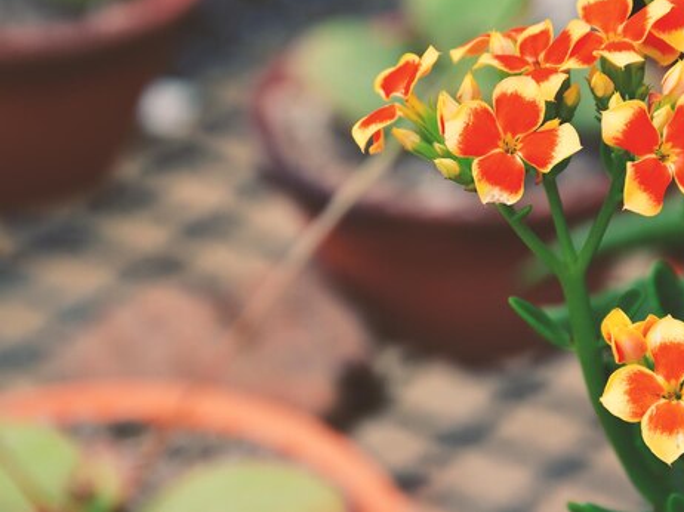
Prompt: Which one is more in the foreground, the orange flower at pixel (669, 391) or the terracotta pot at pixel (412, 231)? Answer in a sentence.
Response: That would be the orange flower.

